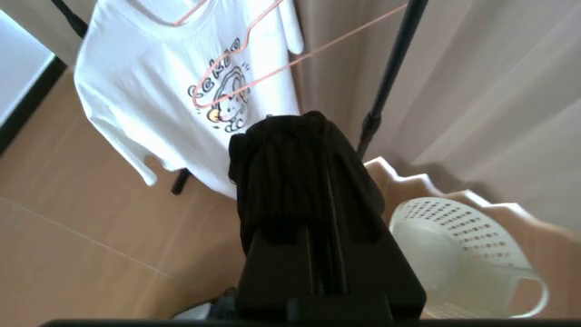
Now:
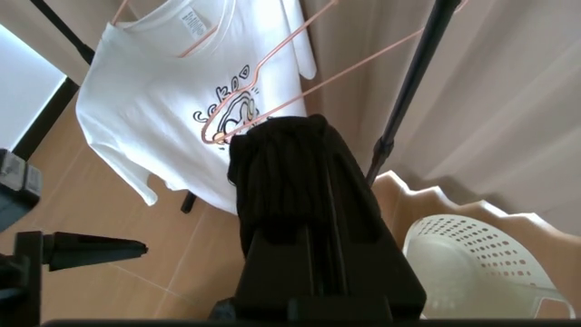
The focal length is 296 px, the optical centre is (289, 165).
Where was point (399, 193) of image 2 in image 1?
[388, 179]
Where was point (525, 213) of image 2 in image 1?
[507, 203]
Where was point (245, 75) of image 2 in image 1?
[236, 49]
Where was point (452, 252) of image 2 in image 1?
[437, 236]
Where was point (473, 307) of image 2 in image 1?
[454, 288]
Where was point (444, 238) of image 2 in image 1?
[429, 222]
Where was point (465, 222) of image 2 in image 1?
[449, 205]
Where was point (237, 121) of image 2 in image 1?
[230, 97]
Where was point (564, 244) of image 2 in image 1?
[541, 230]
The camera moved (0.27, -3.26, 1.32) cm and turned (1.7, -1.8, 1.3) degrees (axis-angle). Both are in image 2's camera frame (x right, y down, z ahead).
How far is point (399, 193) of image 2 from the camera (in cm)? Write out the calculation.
Match in image 1: (388, 179)
Lens distortion: small
Corrected for the turn = (388, 179) rotated by (-1.7, 1.8, -1.3) degrees = (399, 186)
Parallax in y = 186 - 193 = -7 px, too small to triangulate
Depth by eye ≈ 133.5 cm
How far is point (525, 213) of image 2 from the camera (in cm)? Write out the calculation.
Match in image 1: (507, 203)
Lens distortion: small
Corrected for the turn = (507, 203) rotated by (-1.7, 1.8, -1.3) degrees = (524, 208)
Parallax in y = 208 - 213 = -5 px, too small to triangulate
Depth by eye ≈ 111.9 cm
